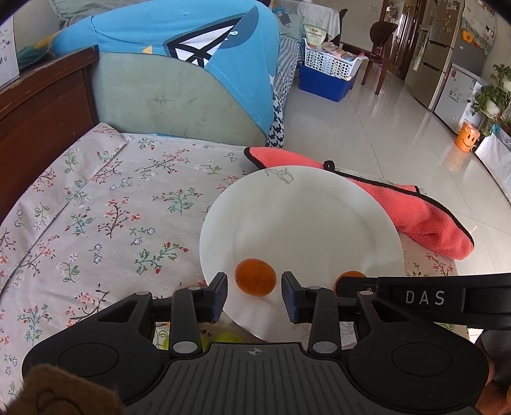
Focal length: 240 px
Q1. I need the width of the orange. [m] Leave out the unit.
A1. 0.026

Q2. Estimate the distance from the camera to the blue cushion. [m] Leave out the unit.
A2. 0.246

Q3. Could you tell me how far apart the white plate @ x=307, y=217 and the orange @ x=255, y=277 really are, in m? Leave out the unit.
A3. 0.130

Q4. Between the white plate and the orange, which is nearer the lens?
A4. orange

